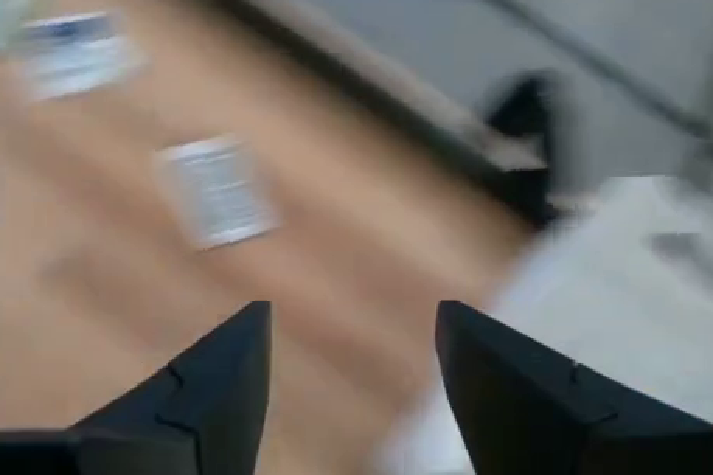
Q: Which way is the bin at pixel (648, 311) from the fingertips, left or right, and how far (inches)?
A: right by 7.2 inches
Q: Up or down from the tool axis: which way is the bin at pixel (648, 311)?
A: down
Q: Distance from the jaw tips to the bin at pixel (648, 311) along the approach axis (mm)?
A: 160 millimetres
